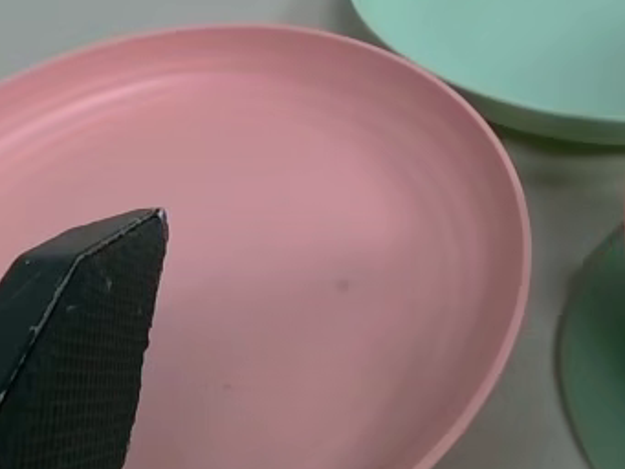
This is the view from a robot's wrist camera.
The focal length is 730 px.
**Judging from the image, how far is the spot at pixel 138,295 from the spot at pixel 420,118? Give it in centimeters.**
15 centimetres

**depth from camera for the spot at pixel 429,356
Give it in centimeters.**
18 centimetres

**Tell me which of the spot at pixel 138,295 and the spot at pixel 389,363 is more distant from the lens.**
the spot at pixel 389,363

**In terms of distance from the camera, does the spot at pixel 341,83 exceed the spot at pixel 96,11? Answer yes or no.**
no

